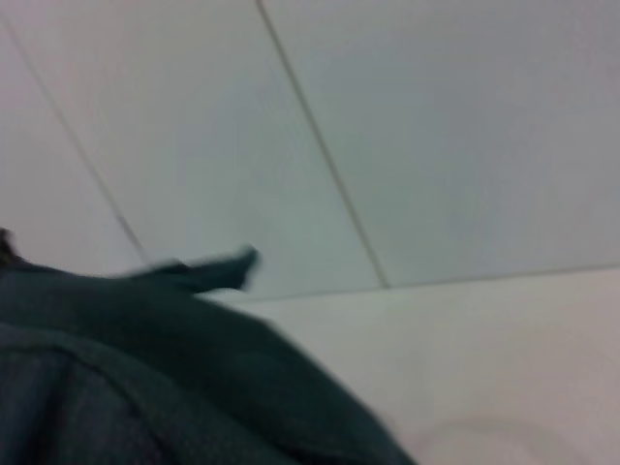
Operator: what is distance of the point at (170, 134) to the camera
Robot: 25.3 inches.
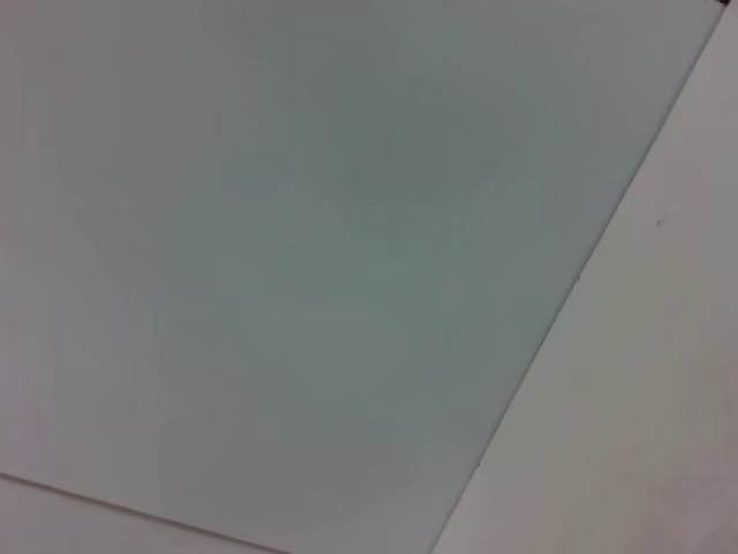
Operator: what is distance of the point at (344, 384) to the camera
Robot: 15.6 inches.
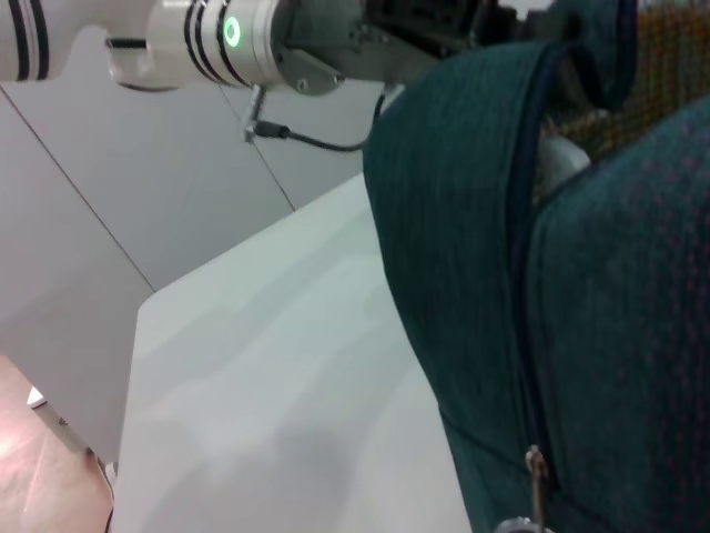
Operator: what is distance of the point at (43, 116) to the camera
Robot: 53.1 inches.
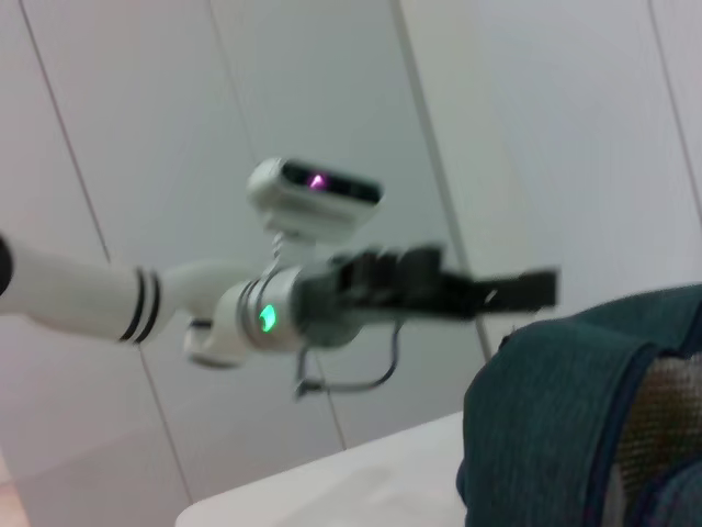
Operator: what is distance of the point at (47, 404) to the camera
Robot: 57.1 inches.
